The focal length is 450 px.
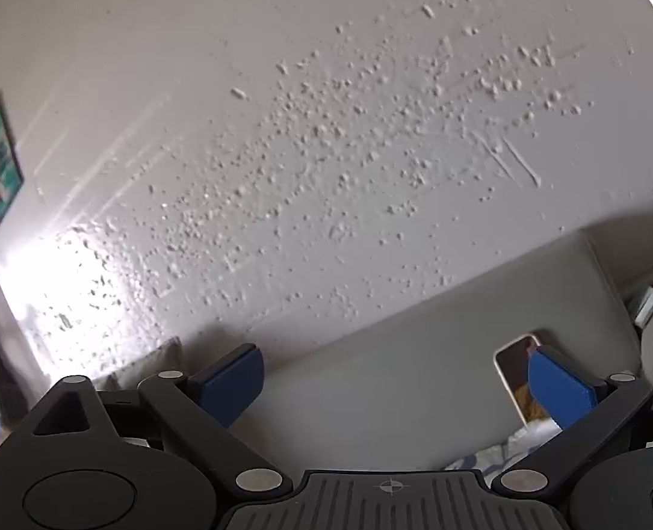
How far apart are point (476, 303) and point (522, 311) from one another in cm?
8.2

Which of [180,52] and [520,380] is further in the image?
[180,52]

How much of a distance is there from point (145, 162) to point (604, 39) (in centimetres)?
104.1

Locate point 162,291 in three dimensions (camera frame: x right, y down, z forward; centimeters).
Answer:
(-42.8, 6.9, 110.7)

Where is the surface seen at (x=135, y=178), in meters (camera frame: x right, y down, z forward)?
(-0.493, -0.211, 1.054)

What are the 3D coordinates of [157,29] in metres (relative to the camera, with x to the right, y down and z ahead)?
(-0.433, -0.561, 0.931)

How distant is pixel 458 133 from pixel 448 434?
54.0 cm

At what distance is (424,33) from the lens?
2.402 feet

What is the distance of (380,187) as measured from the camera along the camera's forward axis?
0.840 metres

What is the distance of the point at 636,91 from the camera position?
0.617 meters

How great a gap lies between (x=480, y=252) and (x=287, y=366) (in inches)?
18.45

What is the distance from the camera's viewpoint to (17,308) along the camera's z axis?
145.2 cm

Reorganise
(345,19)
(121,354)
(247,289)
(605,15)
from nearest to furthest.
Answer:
1. (605,15)
2. (345,19)
3. (247,289)
4. (121,354)

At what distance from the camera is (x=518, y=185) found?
74.6 cm

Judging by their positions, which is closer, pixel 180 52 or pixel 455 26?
pixel 455 26

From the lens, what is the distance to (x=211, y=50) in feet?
2.932

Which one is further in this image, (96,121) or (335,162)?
(96,121)

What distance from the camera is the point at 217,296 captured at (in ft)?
3.429

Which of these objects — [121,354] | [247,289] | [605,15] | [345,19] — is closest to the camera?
[605,15]

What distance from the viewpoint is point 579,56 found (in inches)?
25.25

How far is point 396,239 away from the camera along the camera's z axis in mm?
856

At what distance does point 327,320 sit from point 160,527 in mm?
910

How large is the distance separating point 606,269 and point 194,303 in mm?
907
